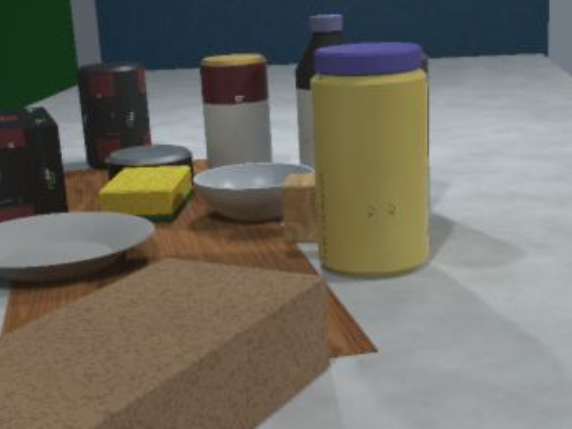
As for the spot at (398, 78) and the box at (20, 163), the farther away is the box at (20, 163).
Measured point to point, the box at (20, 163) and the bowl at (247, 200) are 218 mm apart.
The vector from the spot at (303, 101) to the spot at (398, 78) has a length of 298 mm.
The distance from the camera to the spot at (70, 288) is 706 mm.
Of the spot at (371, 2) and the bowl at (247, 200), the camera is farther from the spot at (371, 2).
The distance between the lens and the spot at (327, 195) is 690 mm.
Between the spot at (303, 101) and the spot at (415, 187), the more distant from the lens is the spot at (303, 101).
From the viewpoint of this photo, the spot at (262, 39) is 2090 mm away.
